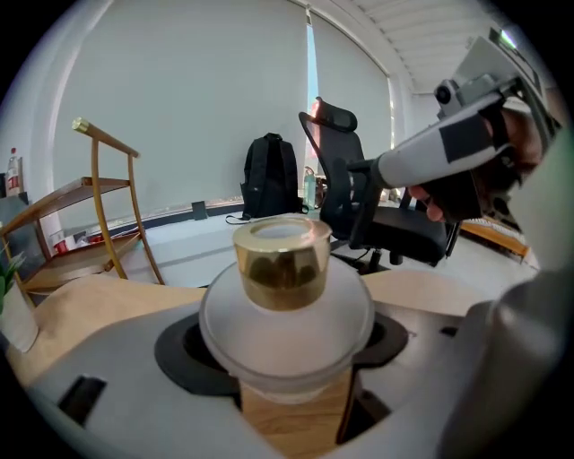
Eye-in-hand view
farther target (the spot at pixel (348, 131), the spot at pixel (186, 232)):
spot at pixel (348, 131)
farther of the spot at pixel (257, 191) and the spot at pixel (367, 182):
spot at pixel (257, 191)
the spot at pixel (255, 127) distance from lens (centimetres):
73.5
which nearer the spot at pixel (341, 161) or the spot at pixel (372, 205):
spot at pixel (372, 205)
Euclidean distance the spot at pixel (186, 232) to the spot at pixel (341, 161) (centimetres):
93.0
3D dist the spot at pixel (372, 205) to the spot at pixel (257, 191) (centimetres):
55.7
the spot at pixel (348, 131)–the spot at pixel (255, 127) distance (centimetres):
63.9
